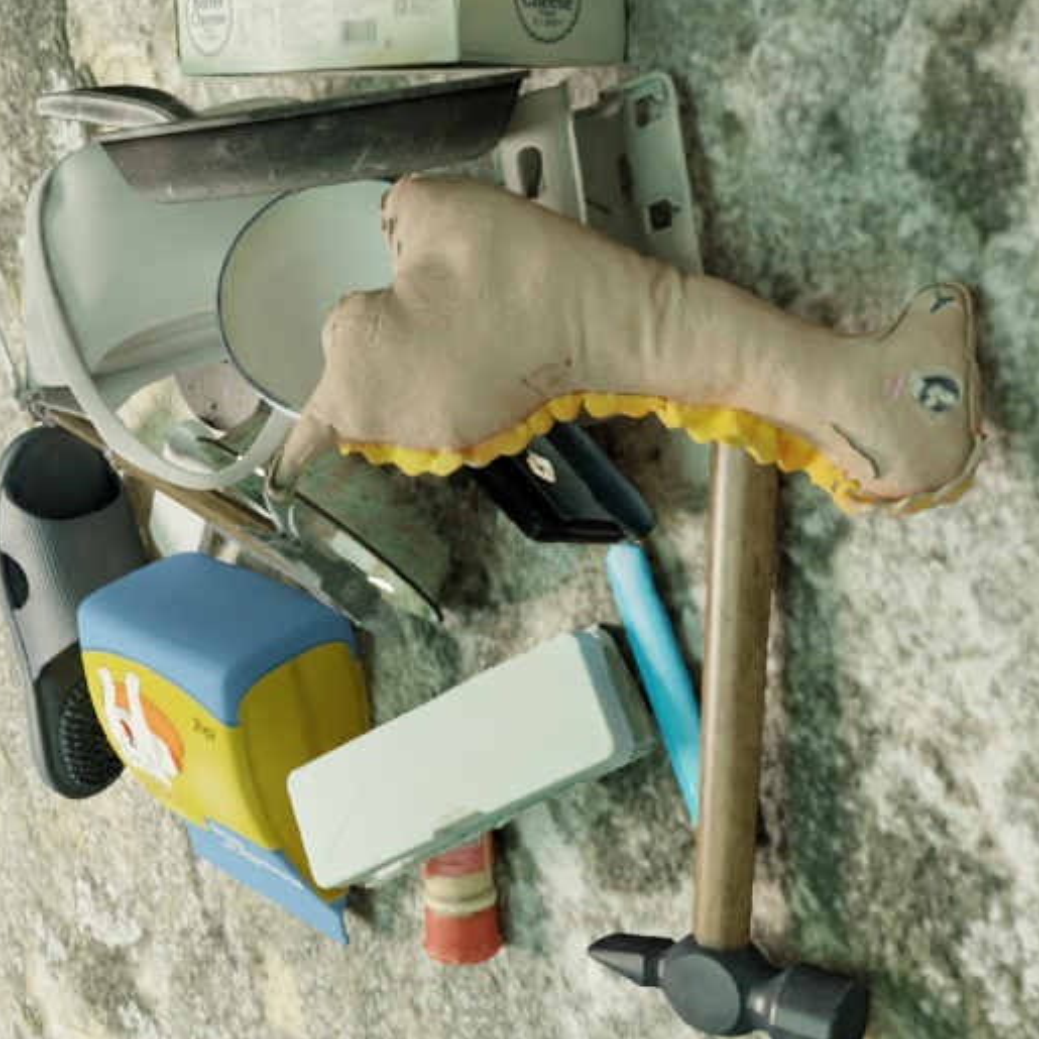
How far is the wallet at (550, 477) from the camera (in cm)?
85.0
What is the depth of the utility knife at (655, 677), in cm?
85.9
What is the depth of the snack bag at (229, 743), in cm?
109.0
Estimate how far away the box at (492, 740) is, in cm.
92.2
